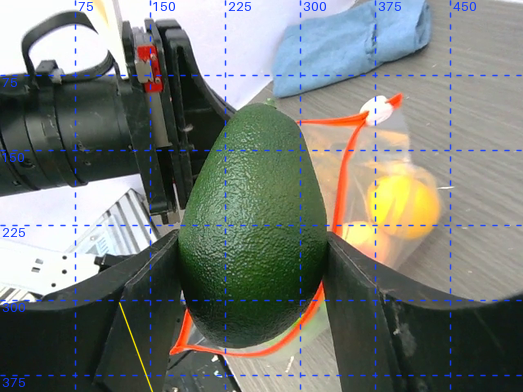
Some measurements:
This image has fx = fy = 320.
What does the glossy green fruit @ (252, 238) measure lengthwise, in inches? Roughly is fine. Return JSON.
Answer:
{"value_in": 4}
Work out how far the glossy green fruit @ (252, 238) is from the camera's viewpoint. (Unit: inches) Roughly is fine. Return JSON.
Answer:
{"value_in": 4}
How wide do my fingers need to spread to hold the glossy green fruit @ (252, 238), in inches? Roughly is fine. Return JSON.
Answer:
{"value_in": 2}
